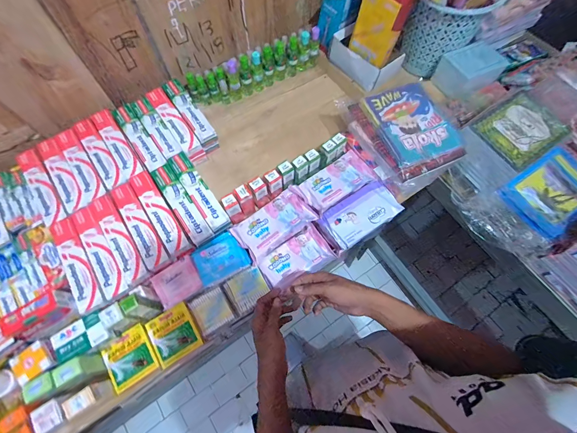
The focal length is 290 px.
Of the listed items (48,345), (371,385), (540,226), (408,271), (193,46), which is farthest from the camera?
(408,271)

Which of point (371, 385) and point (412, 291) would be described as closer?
point (371, 385)

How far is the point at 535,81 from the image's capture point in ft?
2.600

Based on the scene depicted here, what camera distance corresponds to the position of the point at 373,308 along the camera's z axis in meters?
0.473

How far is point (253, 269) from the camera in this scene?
0.626 metres

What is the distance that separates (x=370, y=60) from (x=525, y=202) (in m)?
0.536

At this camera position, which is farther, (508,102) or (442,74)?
(442,74)

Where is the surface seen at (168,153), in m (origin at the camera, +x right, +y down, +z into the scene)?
(-0.291, -0.153, 0.703)

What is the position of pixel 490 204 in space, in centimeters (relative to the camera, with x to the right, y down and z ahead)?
(48.0, -2.8, 68.9)

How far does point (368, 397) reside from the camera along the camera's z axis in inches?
13.80

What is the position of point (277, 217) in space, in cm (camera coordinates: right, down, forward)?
(-2.5, 0.3, 64.2)

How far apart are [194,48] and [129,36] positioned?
0.163m

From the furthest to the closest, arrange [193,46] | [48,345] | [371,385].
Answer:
[193,46]
[48,345]
[371,385]

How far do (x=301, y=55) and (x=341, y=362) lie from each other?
0.808 m

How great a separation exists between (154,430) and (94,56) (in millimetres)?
1360

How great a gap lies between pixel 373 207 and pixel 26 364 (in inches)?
28.23

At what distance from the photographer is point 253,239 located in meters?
0.624

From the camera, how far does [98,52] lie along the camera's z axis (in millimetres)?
674

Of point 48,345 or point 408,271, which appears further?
point 408,271

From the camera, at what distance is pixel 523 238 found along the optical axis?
2.187 ft

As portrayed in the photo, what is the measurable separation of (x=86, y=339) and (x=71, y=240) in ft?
0.727

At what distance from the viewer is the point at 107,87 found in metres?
0.742

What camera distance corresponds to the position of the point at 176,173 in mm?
683
